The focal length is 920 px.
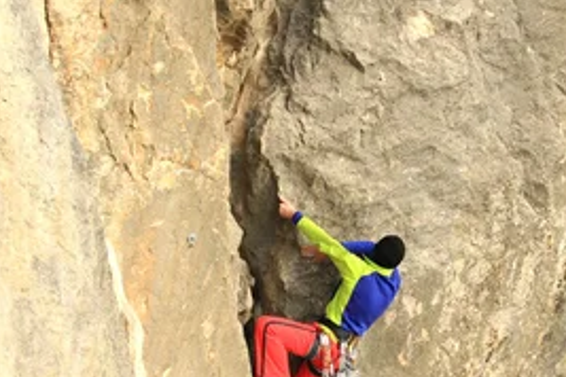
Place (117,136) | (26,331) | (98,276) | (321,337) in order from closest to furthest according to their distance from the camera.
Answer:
(26,331), (98,276), (117,136), (321,337)

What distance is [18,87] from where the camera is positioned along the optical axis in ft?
11.7

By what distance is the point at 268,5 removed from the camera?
21.0 ft

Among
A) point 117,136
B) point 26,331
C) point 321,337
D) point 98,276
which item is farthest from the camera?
point 321,337

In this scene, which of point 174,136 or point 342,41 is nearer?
point 174,136

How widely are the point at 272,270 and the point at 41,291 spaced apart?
299 cm

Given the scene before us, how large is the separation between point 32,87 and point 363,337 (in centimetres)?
340

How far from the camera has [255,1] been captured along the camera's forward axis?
6196 mm

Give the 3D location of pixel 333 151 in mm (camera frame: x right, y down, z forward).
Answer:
(347, -246, 6258)

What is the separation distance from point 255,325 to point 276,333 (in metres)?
0.20

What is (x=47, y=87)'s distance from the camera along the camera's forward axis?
151 inches

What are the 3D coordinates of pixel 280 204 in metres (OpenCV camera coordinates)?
(-0.01, 0.11, 6.25)

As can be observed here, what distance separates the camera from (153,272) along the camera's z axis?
5.16 meters

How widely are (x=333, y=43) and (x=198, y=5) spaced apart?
3.84 feet

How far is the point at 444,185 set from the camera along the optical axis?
21.6ft

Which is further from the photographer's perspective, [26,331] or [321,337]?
[321,337]

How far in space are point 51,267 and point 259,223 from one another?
2.90 metres

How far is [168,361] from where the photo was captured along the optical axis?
17.1ft

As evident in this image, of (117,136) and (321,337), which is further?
(321,337)

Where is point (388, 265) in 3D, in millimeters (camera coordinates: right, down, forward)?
(698, 508, 6006)

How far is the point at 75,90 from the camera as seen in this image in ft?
15.4

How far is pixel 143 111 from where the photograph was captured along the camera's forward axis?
5.12 meters

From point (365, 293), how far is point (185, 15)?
2.06m
